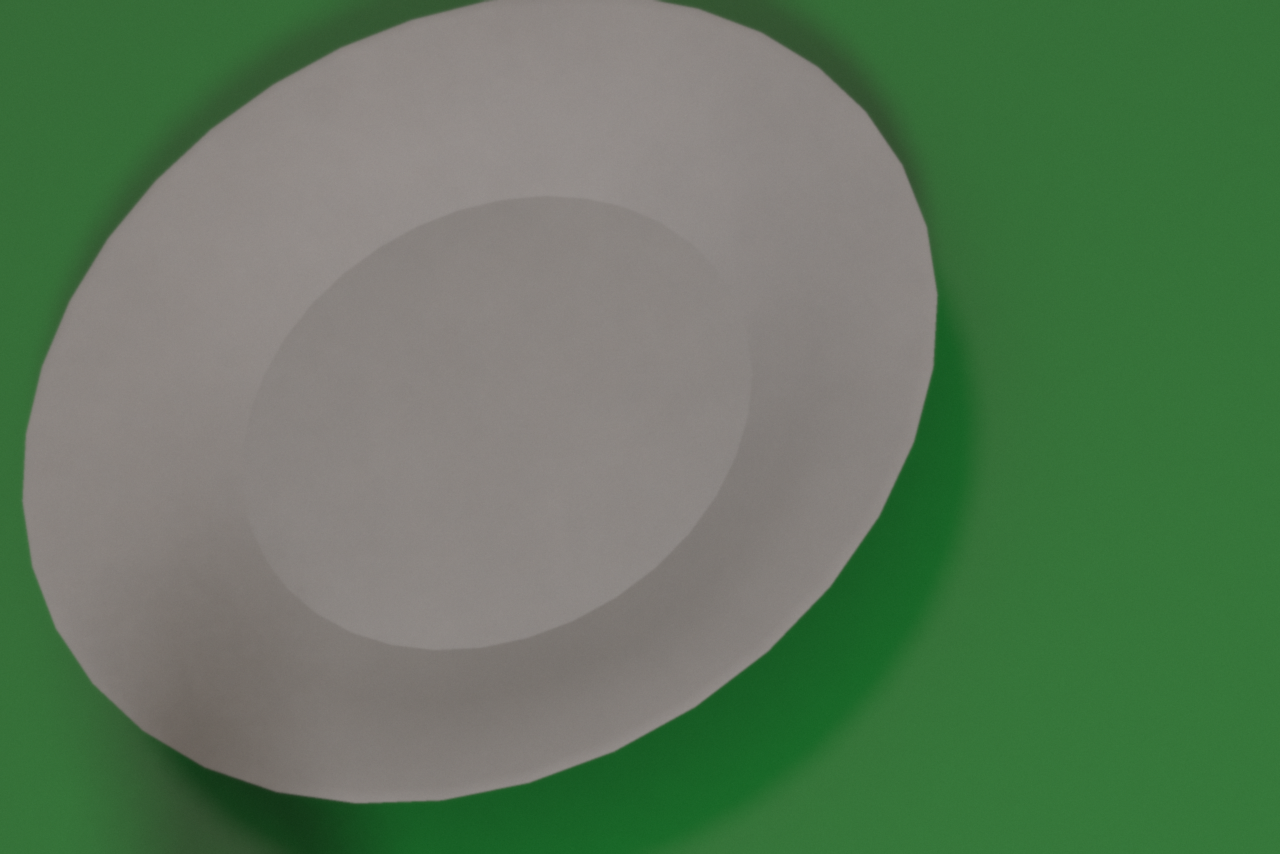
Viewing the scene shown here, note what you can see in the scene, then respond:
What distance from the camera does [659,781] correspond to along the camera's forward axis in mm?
622

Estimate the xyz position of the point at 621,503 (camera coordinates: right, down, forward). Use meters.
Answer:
(-0.004, 0.016, 0.656)

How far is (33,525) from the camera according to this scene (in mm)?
674

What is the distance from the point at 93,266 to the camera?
0.710 meters

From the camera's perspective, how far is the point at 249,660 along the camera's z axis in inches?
25.68

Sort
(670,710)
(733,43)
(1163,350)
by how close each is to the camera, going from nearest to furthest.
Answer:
(670,710), (1163,350), (733,43)

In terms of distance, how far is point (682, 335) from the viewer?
2.216 ft

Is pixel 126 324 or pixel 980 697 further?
pixel 126 324

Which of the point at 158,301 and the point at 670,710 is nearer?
the point at 670,710

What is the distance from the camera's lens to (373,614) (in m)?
0.659

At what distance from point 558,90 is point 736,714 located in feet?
0.538

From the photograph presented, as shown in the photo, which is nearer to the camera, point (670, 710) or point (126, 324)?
point (670, 710)

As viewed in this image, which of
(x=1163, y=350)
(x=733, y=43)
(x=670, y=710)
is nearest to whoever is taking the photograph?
(x=670, y=710)

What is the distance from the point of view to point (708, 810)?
616mm

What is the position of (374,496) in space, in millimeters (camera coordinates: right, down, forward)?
(-58, 15, 675)

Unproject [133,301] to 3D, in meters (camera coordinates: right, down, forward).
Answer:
(-0.115, -0.029, 0.707)

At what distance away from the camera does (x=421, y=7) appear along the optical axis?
2.481 ft

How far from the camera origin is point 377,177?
28.25 inches

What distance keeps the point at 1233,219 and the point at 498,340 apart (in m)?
0.162

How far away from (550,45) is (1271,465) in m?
0.197

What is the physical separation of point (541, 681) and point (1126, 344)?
140 millimetres

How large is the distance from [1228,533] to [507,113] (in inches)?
7.86

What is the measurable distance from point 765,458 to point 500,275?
0.284 feet
